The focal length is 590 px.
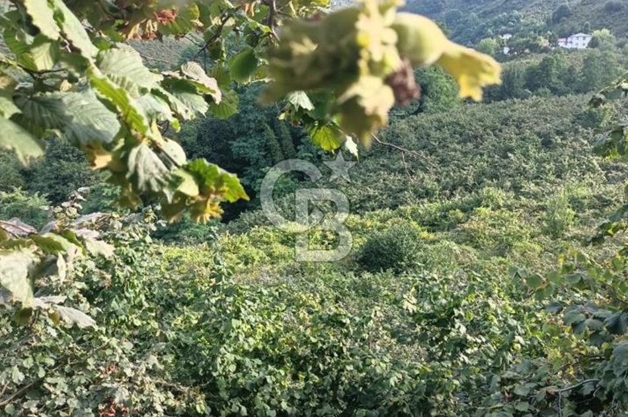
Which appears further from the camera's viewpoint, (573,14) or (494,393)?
(573,14)

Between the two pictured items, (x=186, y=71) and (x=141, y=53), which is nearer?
(x=186, y=71)

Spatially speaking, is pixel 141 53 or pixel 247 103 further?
pixel 247 103

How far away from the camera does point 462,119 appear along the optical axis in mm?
17542

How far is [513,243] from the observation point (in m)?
10.3

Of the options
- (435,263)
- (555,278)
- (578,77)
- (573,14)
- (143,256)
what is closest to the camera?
(555,278)

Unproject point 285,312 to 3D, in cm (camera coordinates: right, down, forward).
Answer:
(-20, 75, 422)

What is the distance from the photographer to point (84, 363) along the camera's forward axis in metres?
2.67

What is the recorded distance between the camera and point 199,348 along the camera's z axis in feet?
10.6

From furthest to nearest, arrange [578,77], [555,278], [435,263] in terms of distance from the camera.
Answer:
[578,77] > [435,263] > [555,278]

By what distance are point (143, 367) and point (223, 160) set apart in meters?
18.0

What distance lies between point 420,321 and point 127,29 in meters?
2.17

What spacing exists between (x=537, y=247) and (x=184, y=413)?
8181 mm

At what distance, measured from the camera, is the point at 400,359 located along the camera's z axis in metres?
3.27

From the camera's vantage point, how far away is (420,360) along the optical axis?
10.7 feet

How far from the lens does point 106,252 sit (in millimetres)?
1009

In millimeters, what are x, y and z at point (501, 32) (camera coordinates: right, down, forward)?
(11470, -10744, 35920)

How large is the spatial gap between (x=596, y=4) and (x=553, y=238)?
29.1 m

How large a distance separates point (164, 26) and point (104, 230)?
8.99ft

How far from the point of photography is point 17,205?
49.8ft

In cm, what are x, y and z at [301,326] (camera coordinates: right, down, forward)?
(-8, 77, 385)

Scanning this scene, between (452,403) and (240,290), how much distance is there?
4.26 ft

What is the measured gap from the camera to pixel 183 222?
14.4m
